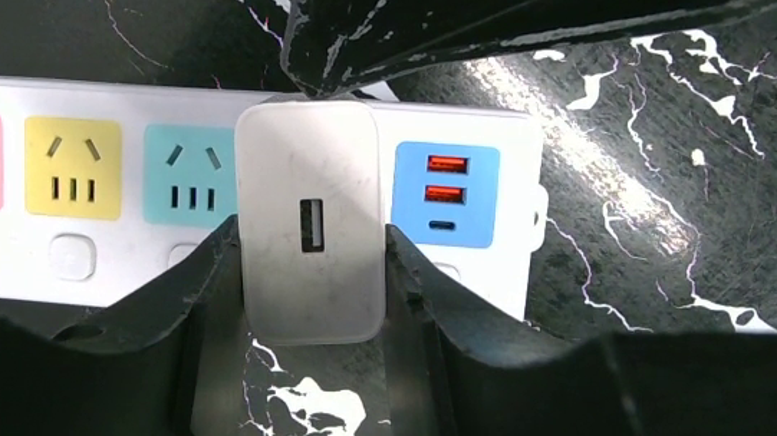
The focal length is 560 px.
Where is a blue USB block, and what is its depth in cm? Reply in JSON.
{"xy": [445, 182], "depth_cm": 18.3}
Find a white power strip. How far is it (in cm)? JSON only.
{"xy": [12, 188], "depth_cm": 19.1}
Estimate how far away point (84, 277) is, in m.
0.19
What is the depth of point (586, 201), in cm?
21.1
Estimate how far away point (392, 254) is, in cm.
12.0
